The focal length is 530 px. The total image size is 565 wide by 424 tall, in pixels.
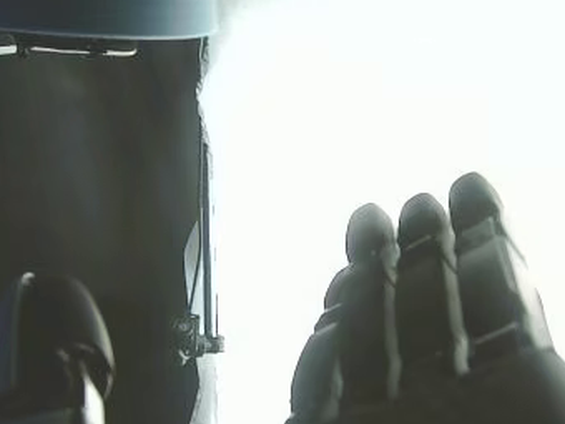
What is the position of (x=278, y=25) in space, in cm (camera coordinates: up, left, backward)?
(16.6, 0.3, -48.3)

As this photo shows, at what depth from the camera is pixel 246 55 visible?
521mm

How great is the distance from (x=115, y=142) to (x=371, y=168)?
1.335ft

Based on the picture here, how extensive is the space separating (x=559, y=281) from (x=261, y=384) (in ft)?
1.373

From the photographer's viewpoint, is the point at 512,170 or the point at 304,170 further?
the point at 304,170

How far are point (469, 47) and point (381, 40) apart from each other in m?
0.076

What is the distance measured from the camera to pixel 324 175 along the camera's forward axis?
48.8 centimetres

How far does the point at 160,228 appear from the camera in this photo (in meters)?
0.805

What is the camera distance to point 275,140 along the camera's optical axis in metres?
0.524

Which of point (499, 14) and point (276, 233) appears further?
point (276, 233)

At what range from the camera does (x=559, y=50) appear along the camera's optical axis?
1.021 ft

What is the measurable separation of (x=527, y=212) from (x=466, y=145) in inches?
2.53

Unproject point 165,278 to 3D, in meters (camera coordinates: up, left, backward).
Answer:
(-0.108, 0.188, -0.851)

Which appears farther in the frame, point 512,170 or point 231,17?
point 231,17

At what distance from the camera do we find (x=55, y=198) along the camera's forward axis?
71.0 cm

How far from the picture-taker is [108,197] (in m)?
0.748

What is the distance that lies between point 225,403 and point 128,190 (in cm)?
33.2

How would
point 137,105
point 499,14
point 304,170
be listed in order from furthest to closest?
point 137,105 > point 304,170 > point 499,14

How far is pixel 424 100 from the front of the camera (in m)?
0.393

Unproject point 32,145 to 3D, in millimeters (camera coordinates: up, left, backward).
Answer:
(82, 312, -674)

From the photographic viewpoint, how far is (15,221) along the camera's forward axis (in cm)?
69.3

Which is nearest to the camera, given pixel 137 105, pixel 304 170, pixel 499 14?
pixel 499 14

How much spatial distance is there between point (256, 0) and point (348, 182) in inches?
7.32
